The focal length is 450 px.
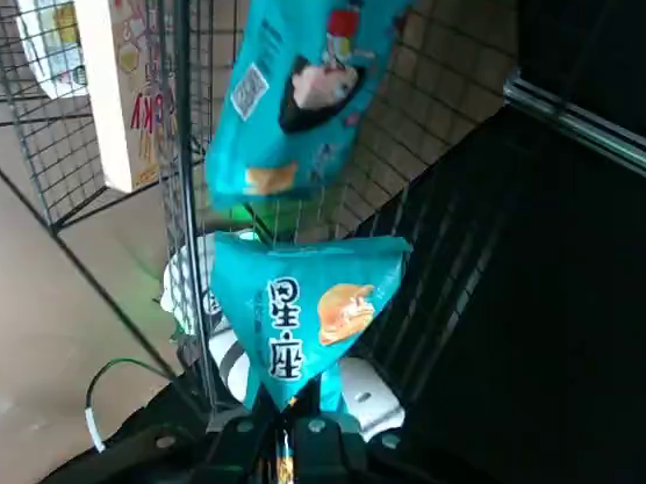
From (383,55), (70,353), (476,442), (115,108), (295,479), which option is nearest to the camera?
(295,479)

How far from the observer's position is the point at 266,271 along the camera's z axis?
13.6 centimetres

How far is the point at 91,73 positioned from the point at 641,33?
0.686m

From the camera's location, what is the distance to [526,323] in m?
0.662

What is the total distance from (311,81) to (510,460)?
0.607 meters

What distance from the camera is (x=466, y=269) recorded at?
2.475ft

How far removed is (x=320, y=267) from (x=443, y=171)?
780 mm

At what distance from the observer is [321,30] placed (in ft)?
0.514

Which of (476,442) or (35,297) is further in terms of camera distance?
(476,442)

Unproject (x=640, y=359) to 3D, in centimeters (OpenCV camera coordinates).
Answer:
(40.9, 15.1, 58.2)

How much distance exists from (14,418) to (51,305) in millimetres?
235

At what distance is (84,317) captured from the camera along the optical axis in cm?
64.7

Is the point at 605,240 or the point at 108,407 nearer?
the point at 605,240

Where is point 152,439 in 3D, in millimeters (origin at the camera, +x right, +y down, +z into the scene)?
(-39, 45, 102)

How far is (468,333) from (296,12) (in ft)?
2.049

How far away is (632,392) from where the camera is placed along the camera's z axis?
22.43 inches

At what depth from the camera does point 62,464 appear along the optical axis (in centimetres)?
83.1

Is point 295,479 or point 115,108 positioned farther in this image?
point 115,108

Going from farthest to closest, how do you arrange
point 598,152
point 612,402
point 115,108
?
point 598,152 → point 612,402 → point 115,108

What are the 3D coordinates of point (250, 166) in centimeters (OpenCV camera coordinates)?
(-3.1, -3.3, 19.3)

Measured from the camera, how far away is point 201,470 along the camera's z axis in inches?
3.39

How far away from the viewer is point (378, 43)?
16.9 cm

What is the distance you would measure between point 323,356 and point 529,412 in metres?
0.588
